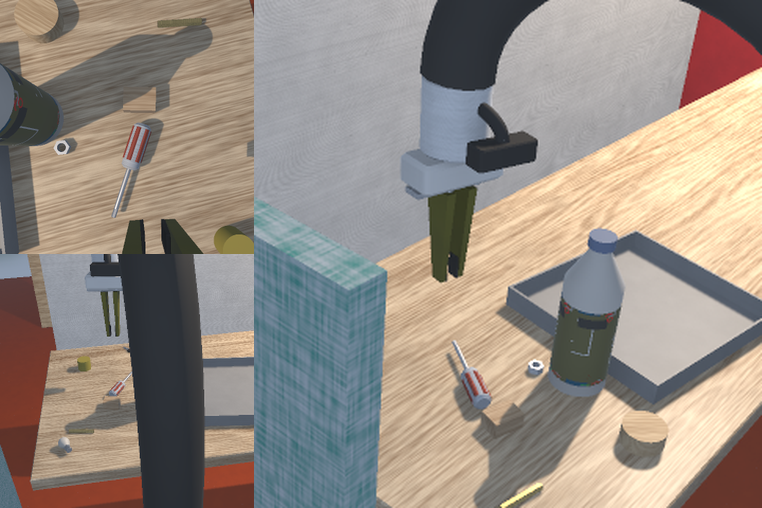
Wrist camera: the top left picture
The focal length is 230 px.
<question>the depth at the nut located at (58, 145) in inches? Tell me briefly.</question>
<answer>It's roughly 10.9 inches from the lens.</answer>
<question>What's the distance from my viewpoint to the point at (138, 182) in inches? Tell me briefly.</question>
<answer>10.8 inches or so.</answer>
<question>Distance from the screwdriver located at (133, 155) to the block located at (139, 99) in inches? Tell me briefly.</question>
<answer>Close to 2.5 inches.</answer>
<question>How far does the block located at (139, 99) lie from the point of view of this shot in inches? Tell me briefly.</question>
<answer>Close to 10.5 inches.</answer>
<question>Please tell me the depth of the point at (68, 102) as seen from the camera. In inches, please. Tell me briefly.</question>
<answer>Approximately 11.3 inches.</answer>
<question>Which of these is closer to the viewer: the point at (134, 75) or the cylinder located at (234, 246)? Tell me briefly.</question>
<answer>The cylinder located at (234, 246) is nearer.</answer>
